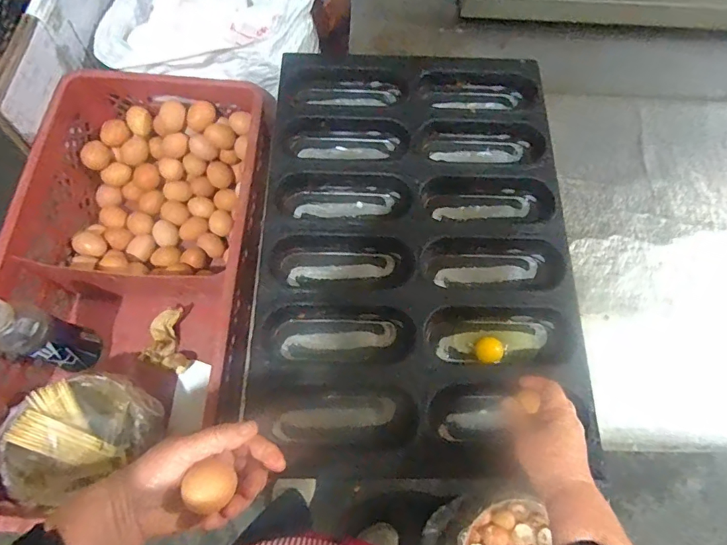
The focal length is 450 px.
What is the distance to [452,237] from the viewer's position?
619 mm

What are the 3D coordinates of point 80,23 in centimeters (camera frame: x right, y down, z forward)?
(-48.7, -43.1, 78.6)

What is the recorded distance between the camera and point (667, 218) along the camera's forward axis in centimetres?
64.9

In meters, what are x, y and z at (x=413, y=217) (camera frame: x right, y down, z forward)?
(0.071, -0.077, 0.618)

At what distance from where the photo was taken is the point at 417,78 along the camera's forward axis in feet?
2.272

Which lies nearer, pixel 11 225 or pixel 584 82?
pixel 11 225

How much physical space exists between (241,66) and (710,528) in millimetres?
1601

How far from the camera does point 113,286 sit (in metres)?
0.759

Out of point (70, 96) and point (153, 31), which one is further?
point (153, 31)

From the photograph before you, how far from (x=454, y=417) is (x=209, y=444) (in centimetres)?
29.5

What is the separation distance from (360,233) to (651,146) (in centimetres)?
49.2

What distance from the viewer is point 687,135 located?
2.302ft

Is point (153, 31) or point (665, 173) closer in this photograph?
point (665, 173)

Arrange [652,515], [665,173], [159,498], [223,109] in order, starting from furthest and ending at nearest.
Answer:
[652,515] > [223,109] > [665,173] > [159,498]

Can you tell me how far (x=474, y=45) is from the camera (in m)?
0.818

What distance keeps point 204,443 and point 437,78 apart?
60.6cm

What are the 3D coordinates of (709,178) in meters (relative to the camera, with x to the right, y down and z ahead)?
(0.539, -0.146, 0.680)

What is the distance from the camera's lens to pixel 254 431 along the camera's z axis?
0.372 meters

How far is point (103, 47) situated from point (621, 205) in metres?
0.895

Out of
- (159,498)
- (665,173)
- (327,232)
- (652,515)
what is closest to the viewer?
(159,498)

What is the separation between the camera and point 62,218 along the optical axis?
0.740 m

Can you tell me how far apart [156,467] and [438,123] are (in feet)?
1.829

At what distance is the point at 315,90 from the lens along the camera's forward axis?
69.4 centimetres
